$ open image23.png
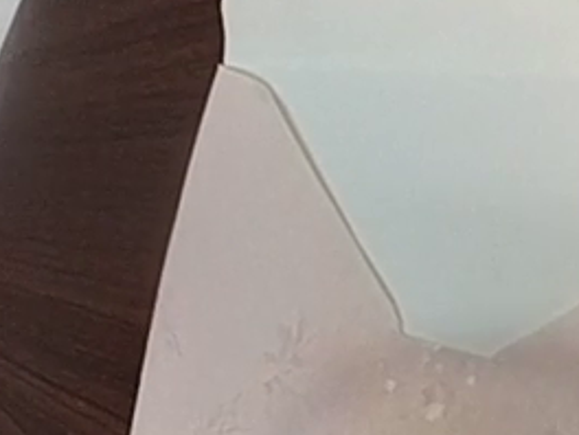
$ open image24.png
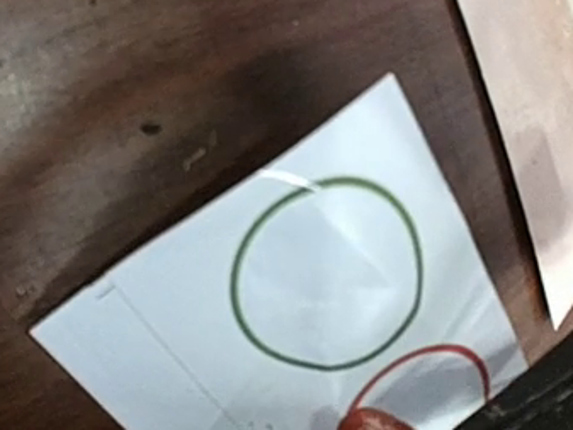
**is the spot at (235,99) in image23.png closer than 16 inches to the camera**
yep

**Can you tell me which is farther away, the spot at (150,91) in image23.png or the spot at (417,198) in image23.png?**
That's the spot at (150,91) in image23.png.

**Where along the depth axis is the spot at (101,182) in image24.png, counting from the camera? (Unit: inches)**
I'd estimate 3.2 inches.

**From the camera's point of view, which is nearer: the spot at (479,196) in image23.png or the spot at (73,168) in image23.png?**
That would be the spot at (479,196) in image23.png.

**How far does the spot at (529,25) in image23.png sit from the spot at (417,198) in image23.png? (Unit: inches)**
Around 1.5 inches, point to point.

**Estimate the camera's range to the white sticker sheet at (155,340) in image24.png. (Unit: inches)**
Roughly 3.3 inches.

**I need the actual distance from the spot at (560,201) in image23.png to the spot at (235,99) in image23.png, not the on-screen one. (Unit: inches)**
3.5 inches or so.

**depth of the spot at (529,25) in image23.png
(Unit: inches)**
4.9 inches or so.

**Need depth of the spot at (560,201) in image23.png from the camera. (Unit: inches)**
About 4.5 inches from the camera.

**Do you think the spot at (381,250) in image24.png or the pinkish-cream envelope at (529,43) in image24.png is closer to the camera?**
It looks like the spot at (381,250) in image24.png is nearer.

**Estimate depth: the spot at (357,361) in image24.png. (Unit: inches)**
About 4.4 inches.

